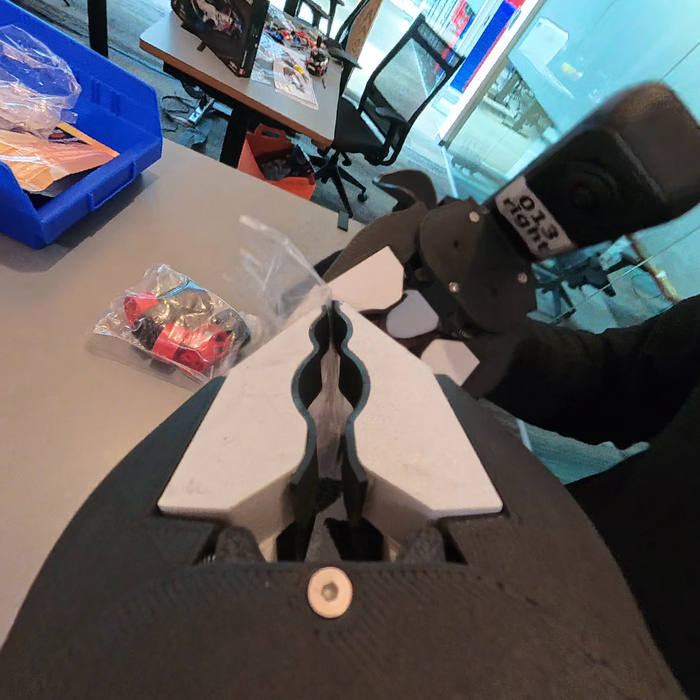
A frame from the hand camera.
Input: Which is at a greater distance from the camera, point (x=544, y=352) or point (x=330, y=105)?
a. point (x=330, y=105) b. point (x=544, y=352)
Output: a
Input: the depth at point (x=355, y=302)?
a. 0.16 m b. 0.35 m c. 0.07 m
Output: a
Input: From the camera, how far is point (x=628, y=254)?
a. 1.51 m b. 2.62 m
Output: b
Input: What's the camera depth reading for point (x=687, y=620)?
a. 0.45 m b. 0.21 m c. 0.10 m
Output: b
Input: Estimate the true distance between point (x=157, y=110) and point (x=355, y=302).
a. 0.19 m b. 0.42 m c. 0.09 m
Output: b
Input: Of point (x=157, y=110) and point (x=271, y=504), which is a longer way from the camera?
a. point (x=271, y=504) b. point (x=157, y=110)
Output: b
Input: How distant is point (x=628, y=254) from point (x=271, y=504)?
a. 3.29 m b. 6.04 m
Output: a
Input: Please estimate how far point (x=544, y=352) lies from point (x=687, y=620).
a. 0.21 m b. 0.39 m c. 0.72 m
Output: a
